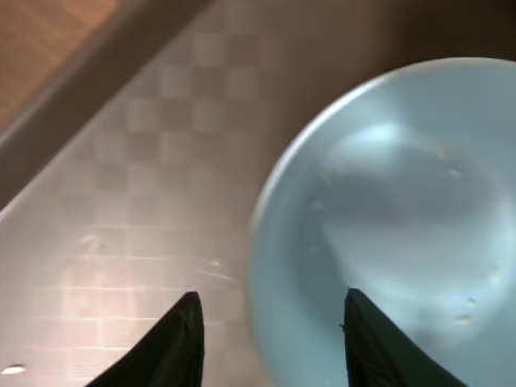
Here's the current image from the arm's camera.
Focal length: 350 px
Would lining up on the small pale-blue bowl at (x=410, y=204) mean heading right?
Yep.
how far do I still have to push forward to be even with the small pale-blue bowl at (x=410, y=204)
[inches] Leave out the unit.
2.0
